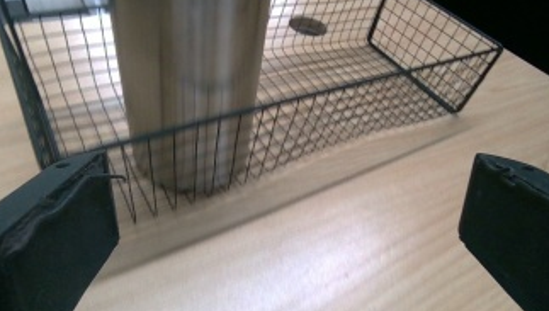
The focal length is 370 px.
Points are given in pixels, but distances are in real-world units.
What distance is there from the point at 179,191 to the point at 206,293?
0.077 metres

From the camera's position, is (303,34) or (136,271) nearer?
(136,271)

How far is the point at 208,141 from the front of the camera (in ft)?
0.749

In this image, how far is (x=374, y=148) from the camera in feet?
1.066

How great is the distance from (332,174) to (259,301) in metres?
0.121

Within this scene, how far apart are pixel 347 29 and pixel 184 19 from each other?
1.123ft

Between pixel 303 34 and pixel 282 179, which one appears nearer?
pixel 282 179

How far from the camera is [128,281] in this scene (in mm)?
210

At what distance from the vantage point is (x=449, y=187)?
30.6cm

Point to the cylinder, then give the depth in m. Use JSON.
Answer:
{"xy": [189, 70], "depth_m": 0.191}

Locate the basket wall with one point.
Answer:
(415, 70)

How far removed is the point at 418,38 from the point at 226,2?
396mm

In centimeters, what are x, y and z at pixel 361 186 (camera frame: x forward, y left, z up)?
(29.1, -6.8, -2.4)

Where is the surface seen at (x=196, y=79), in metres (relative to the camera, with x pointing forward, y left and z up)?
(0.195, 0.041, 0.040)

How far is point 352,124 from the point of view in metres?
0.342

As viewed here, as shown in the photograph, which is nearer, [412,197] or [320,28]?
[412,197]

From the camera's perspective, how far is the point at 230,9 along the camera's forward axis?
0.581ft

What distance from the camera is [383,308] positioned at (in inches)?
8.82

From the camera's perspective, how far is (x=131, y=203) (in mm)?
243
